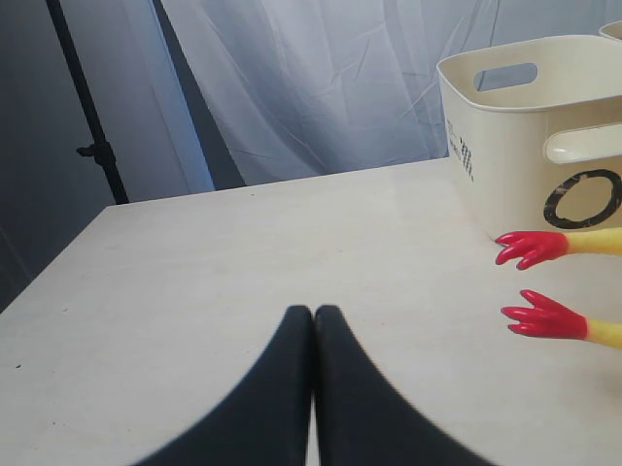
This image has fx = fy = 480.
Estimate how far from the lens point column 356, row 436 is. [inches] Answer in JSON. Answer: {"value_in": 2.6}
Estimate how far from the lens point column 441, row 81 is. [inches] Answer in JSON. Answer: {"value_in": 21.1}
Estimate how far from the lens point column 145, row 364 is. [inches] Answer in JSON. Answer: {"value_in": 17.0}
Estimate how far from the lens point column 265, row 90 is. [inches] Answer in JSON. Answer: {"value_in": 35.1}
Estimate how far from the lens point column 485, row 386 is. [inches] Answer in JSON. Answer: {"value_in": 13.4}
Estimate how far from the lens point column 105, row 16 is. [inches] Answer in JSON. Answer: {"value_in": 36.6}
